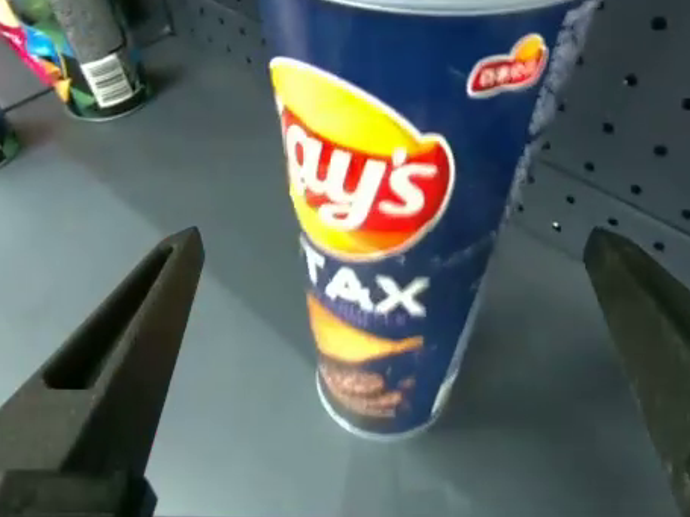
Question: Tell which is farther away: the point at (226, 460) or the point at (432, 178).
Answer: the point at (226, 460)

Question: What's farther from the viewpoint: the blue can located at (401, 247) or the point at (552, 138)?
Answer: the point at (552, 138)

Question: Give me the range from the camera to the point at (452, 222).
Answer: 10.1cm

